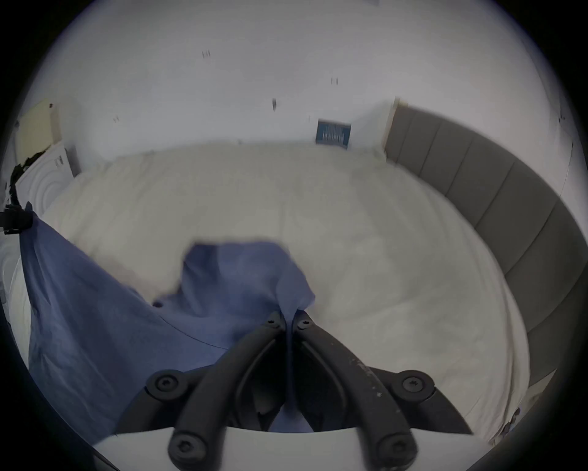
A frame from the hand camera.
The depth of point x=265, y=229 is 11 in.
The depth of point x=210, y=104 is 24 in.
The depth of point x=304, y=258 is 10 in.
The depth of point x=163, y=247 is 9 in.
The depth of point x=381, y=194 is 16 in.
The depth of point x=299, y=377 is 3 in.
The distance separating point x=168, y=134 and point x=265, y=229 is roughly 36 in.
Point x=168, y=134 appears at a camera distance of 26 in.
